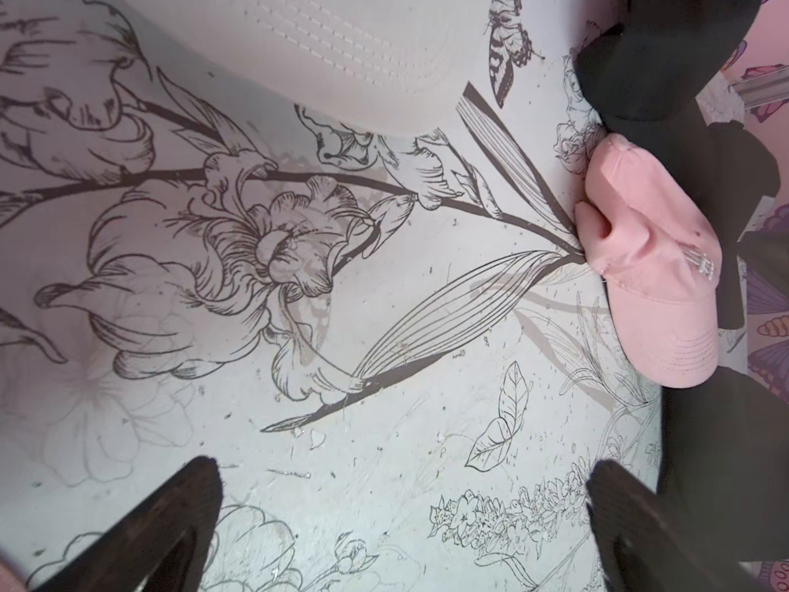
Prompt: Please determine how far apart the brim seen at (667, 334) and the cream-white baseball cap seen at (347, 18) are. A rough figure will do. Write numbers in words.
Response: Thirty-one centimetres

Prompt: What is the length of the pink cap seen at (648, 240) at its widest or tallest, whichever is longer? A rough figure will do. Write numbers in words.
Response: Twenty-one centimetres

Prompt: Which sits closer to the camera, the pink cap seen at (648, 240) or the cream-white baseball cap seen at (347, 18), in this frame?
Response: The cream-white baseball cap

